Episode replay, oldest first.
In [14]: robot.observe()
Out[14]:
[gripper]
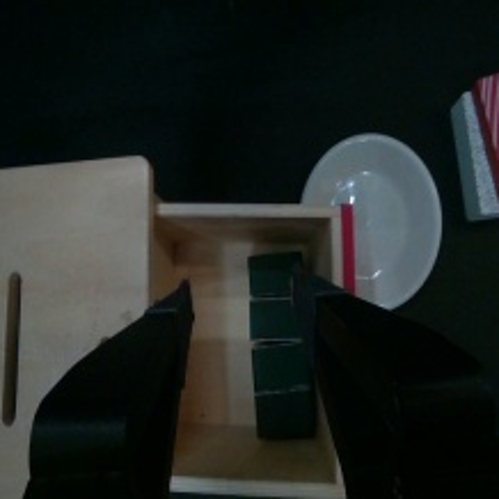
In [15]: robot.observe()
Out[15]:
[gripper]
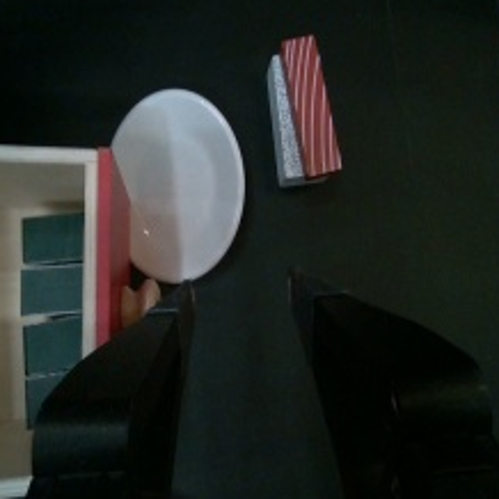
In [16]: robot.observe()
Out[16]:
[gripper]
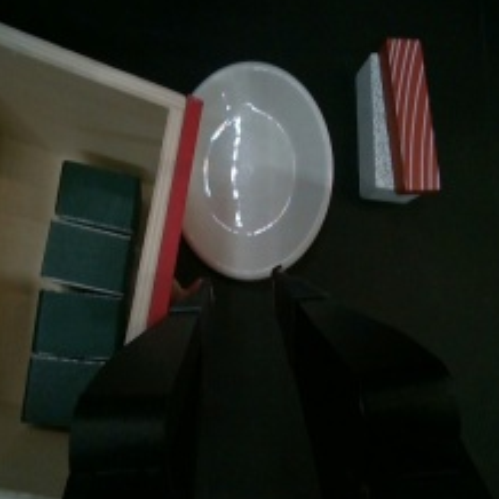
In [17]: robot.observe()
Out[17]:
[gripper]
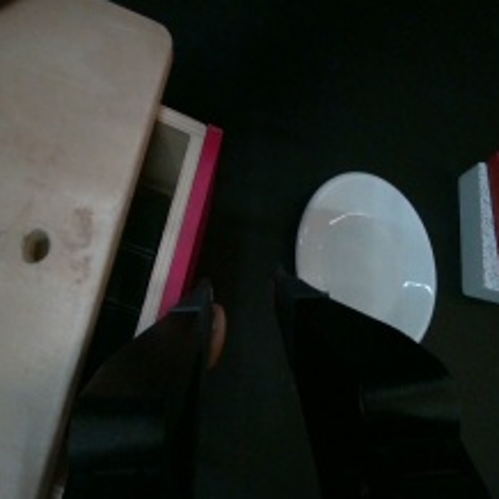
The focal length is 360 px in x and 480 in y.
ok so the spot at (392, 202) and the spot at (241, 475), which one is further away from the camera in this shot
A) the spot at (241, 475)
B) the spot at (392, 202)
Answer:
B) the spot at (392, 202)
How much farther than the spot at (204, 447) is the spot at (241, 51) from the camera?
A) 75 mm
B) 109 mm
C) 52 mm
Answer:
C) 52 mm
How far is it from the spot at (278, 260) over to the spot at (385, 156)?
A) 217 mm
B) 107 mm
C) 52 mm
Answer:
B) 107 mm
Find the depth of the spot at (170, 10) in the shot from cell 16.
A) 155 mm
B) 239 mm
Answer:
B) 239 mm
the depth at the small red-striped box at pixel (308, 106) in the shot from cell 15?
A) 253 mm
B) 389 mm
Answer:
A) 253 mm
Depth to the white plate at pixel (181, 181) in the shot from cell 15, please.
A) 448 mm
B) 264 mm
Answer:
B) 264 mm
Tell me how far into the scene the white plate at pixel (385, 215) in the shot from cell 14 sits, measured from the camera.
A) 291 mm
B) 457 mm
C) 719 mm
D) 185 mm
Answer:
A) 291 mm
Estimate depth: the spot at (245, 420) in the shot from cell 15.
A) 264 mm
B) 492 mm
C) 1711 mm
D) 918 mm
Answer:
A) 264 mm
